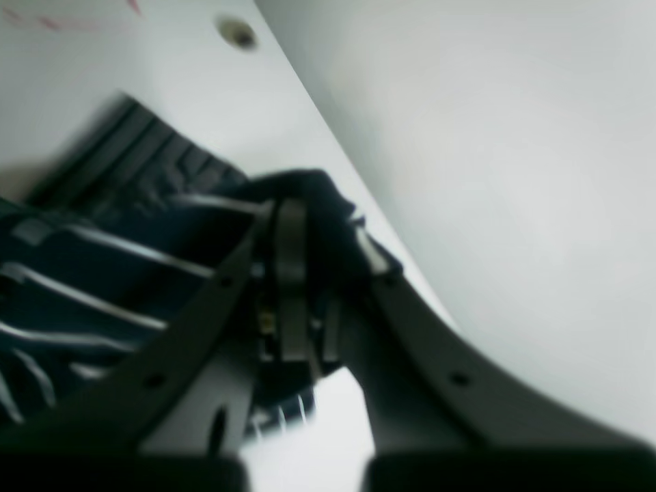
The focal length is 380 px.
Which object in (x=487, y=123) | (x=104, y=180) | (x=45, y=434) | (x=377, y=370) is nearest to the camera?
(x=45, y=434)

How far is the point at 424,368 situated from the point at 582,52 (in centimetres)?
52.3

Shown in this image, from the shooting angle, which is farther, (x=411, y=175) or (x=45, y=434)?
(x=411, y=175)

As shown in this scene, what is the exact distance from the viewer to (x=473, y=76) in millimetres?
521

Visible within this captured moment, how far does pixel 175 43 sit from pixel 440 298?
0.567m

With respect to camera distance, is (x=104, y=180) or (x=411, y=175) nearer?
(x=104, y=180)

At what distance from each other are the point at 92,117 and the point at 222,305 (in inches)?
16.55

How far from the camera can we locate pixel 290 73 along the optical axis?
61.0cm

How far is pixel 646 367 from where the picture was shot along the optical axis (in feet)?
1.633

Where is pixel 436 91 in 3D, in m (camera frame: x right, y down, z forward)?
(0.157, -0.225, 0.553)

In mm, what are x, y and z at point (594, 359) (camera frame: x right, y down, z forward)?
(369, 159, 536)

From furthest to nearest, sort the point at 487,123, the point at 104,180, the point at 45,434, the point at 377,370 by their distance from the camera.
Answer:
the point at 487,123 > the point at 104,180 > the point at 377,370 > the point at 45,434

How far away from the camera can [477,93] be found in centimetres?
52.3

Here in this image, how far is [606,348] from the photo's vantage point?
20.50 inches

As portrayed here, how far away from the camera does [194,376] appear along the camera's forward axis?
0.191ft

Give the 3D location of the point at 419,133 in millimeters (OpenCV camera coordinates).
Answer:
(140, -174, 587)

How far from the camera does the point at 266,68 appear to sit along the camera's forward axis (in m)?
0.581

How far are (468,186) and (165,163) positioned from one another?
420 millimetres

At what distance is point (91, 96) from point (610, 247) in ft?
2.092

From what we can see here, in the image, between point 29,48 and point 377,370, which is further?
point 29,48

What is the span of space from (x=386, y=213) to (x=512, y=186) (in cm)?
20.7

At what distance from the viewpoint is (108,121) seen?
399mm

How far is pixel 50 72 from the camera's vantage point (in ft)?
1.260
